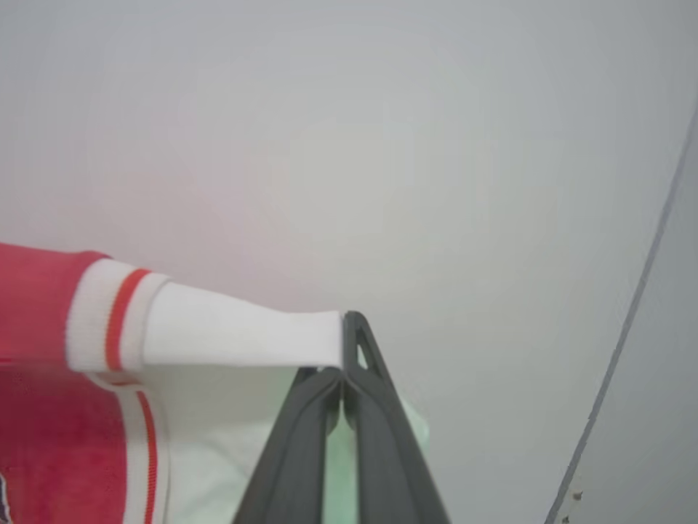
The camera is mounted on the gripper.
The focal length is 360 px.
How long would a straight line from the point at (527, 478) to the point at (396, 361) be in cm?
18.1 centimetres

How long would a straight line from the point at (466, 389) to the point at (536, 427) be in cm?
8.2 centimetres

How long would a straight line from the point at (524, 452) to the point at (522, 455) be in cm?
0.3 centimetres

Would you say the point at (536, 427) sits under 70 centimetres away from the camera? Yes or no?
yes

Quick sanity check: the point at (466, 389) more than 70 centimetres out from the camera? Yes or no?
no

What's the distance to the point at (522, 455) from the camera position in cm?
33.3 centimetres

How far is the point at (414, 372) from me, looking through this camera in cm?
30.1 centimetres

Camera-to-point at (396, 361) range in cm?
29.7 centimetres

